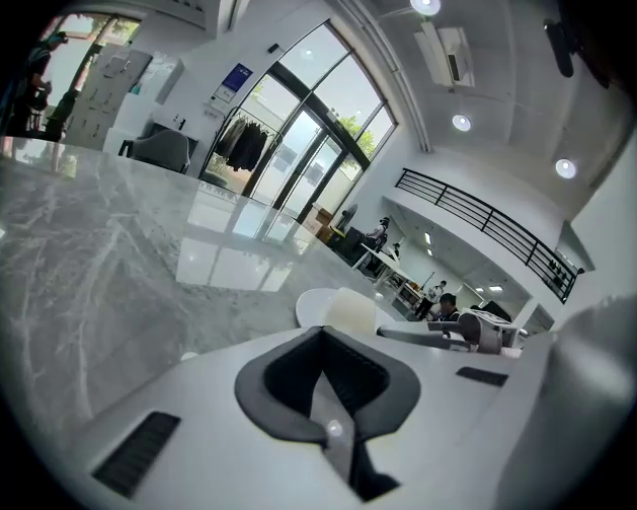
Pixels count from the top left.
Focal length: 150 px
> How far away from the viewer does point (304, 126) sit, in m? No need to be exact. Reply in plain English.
Relative to the camera, point (304, 126) sits at a depth of 2.75 m.
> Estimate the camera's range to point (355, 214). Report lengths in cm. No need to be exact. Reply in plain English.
Point (355, 214) sits 457 cm from the camera.
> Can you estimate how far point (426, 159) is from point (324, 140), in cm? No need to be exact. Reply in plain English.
The straight-line distance between point (324, 140) and point (426, 159) is 368 cm.
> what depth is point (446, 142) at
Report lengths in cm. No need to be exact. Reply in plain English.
The distance from the camera to point (446, 142) is 354 cm.
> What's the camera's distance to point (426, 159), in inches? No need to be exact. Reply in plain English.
Measured from the camera, point (426, 159) is 160 in away.
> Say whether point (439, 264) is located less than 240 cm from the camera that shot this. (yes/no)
No
